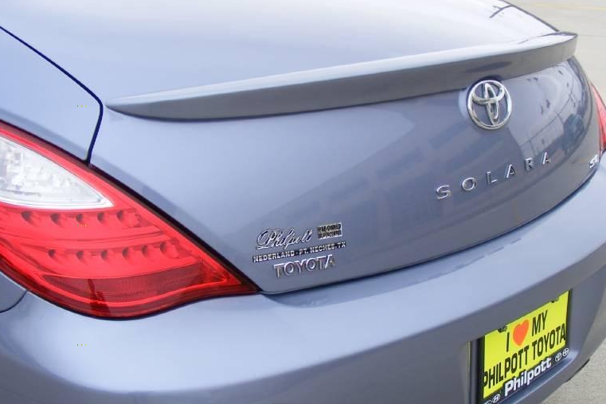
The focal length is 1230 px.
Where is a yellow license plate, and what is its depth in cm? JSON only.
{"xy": [521, 352], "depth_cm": 238.6}
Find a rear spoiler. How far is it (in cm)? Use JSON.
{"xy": [352, 81], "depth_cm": 214.6}
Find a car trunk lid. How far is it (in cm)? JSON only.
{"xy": [320, 115], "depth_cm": 212.4}
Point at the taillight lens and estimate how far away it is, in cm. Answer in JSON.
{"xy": [604, 123], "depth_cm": 286.8}
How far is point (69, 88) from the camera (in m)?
2.041
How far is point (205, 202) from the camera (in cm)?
202.4
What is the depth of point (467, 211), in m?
2.275
